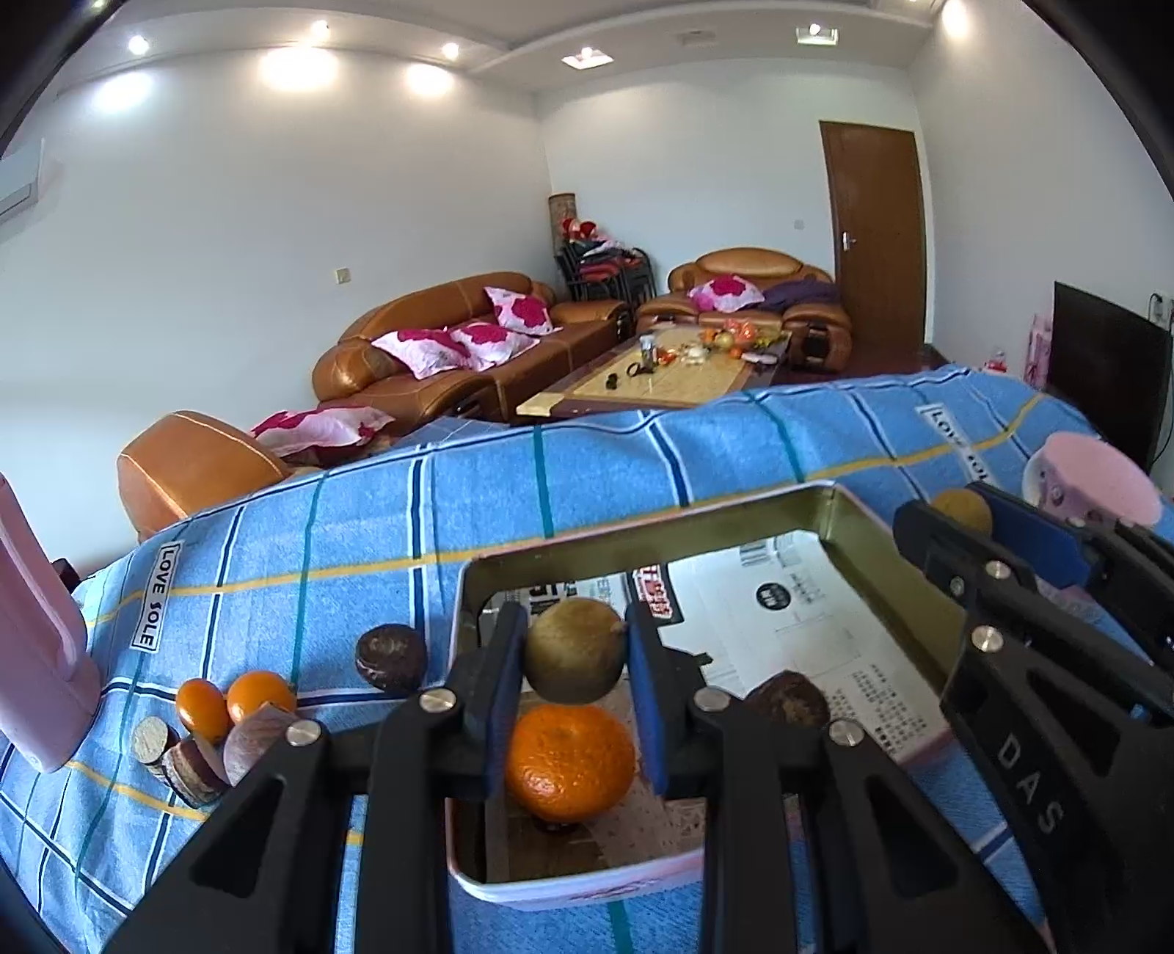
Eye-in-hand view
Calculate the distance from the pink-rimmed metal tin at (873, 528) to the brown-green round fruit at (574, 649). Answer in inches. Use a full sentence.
Between the pink-rimmed metal tin at (873, 528) and the brown-green round fruit at (574, 649), the distance is 6.6 inches.

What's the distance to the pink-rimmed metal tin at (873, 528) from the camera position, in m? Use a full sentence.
The estimated depth of the pink-rimmed metal tin at (873, 528) from the camera is 0.183 meters.

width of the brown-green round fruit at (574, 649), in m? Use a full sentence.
The breadth of the brown-green round fruit at (574, 649) is about 0.024 meters.

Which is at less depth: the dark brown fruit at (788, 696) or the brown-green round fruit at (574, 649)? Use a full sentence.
In the comparison between the dark brown fruit at (788, 696) and the brown-green round fruit at (574, 649), the closer to the camera is the brown-green round fruit.

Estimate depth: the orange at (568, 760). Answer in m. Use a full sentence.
The orange at (568, 760) appears at a camera distance of 0.126 meters.

